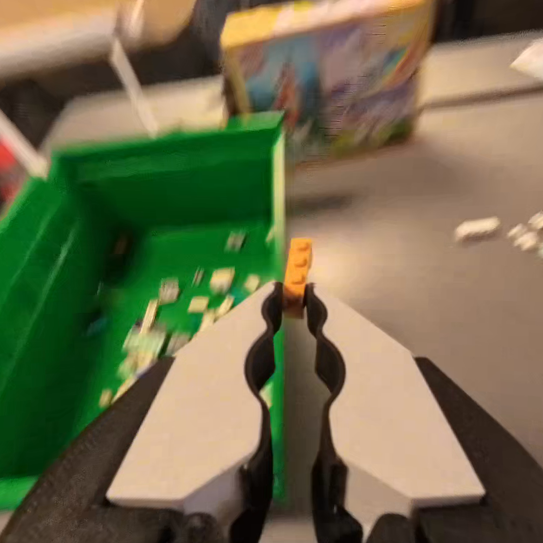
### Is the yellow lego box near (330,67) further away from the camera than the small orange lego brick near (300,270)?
Yep

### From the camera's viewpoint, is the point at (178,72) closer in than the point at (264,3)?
Yep

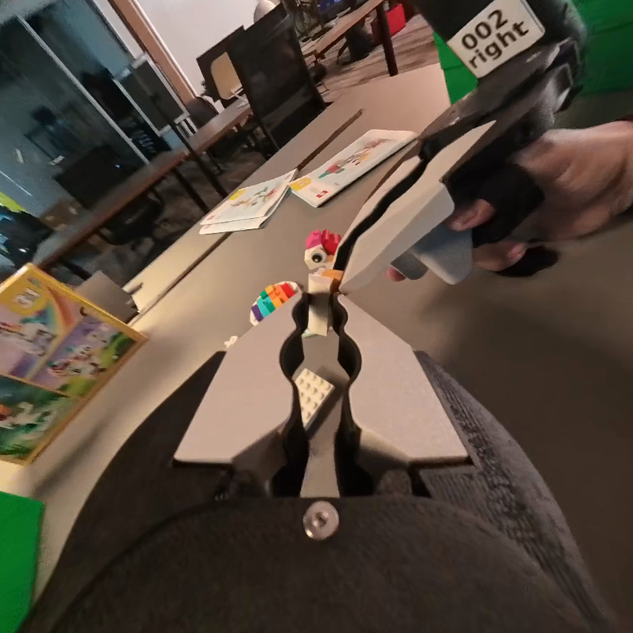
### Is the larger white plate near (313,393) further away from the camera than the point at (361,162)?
Nope

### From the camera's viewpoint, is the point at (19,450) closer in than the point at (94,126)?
Yep

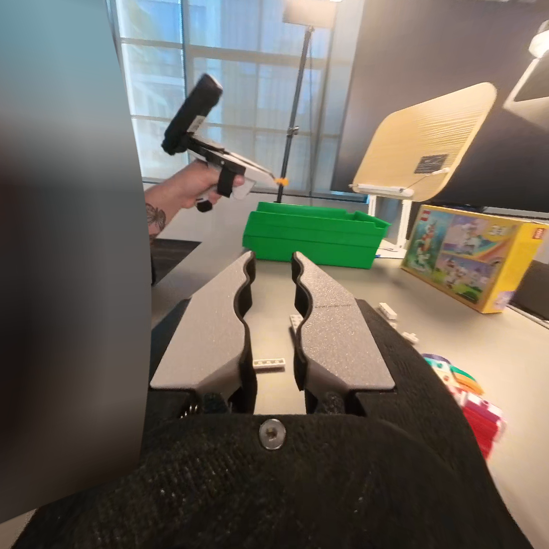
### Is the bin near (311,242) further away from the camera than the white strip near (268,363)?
Yep

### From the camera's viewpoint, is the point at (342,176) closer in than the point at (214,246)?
Nope

